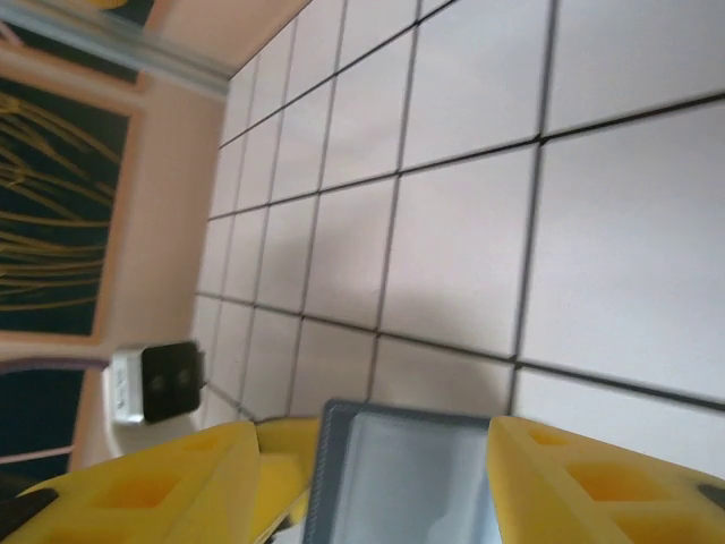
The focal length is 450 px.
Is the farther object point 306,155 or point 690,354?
point 306,155

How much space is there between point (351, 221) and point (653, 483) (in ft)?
0.87

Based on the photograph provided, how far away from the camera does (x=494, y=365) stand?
203mm

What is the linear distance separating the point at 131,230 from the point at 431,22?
1.667ft

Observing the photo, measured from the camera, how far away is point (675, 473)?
6.6 cm

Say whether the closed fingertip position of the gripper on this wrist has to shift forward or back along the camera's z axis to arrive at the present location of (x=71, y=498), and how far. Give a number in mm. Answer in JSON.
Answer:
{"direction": "back", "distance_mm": 31}

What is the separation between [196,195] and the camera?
2.168 feet

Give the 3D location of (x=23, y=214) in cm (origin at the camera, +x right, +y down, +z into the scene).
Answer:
(-42.2, -7.7, 55.2)

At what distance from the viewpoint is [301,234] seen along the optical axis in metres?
0.38

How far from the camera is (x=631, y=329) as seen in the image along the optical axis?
158mm

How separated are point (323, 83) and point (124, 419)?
303 millimetres

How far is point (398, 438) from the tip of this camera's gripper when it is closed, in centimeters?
9.5

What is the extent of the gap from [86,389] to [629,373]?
0.64 m

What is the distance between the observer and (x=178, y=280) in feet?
2.12

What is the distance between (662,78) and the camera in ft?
0.53

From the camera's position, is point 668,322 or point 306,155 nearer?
point 668,322

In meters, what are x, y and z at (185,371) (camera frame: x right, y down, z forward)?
(-0.100, 0.054, 0.253)

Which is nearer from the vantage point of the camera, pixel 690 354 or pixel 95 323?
pixel 690 354

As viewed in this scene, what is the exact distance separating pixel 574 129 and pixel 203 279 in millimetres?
506

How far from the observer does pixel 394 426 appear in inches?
7.16

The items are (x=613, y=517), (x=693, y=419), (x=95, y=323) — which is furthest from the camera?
(x=95, y=323)

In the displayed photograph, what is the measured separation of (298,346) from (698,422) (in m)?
0.27

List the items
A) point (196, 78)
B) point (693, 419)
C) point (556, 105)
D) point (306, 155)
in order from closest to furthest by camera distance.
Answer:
1. point (693, 419)
2. point (556, 105)
3. point (306, 155)
4. point (196, 78)

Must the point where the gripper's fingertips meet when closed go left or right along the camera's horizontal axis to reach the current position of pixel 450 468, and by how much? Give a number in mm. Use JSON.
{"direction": "right", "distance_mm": 34}

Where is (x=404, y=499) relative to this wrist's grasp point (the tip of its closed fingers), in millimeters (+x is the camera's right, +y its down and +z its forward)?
(16, 57, 89)

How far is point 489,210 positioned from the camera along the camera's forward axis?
0.22 m

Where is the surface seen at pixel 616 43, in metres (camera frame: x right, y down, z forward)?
(0.102, -0.093, 0.177)
